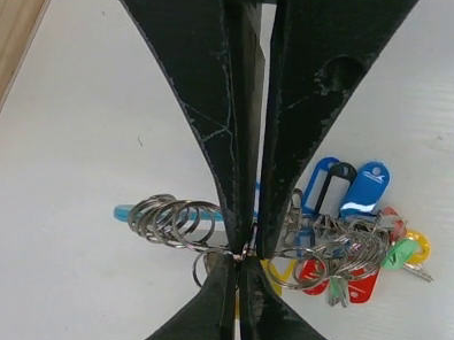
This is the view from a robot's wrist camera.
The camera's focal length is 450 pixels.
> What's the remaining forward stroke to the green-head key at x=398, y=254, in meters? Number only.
0.083
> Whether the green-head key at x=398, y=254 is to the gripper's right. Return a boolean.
true
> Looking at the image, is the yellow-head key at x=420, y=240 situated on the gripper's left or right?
right
